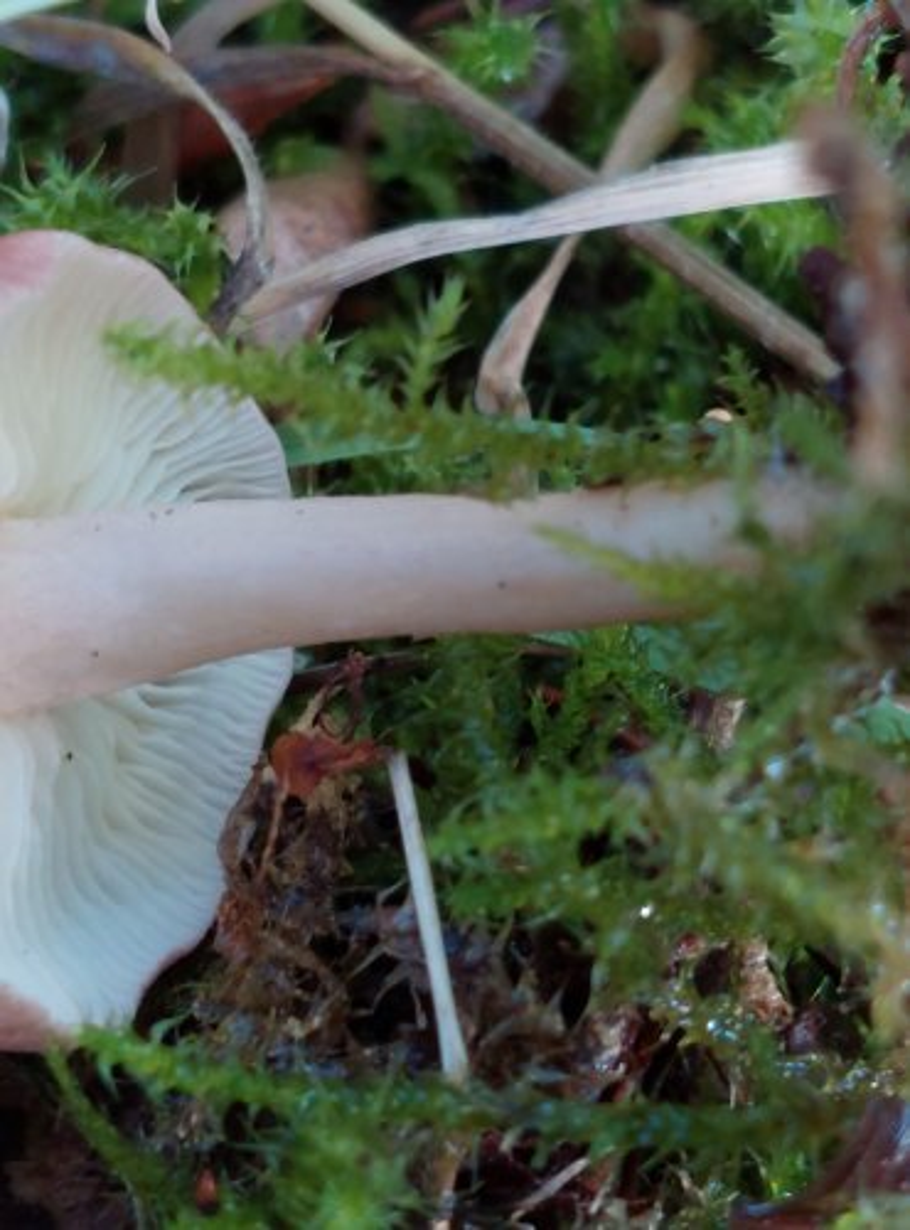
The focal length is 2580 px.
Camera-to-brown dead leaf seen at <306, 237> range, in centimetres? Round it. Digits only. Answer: 23
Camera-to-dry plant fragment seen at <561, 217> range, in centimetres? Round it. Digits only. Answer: 21
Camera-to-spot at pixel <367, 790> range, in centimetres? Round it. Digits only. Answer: 21
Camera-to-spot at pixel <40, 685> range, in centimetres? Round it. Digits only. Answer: 19
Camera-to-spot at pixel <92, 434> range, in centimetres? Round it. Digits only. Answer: 20
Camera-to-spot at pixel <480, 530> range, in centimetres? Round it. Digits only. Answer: 18
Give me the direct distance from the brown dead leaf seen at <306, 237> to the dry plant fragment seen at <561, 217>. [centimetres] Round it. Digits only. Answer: 3
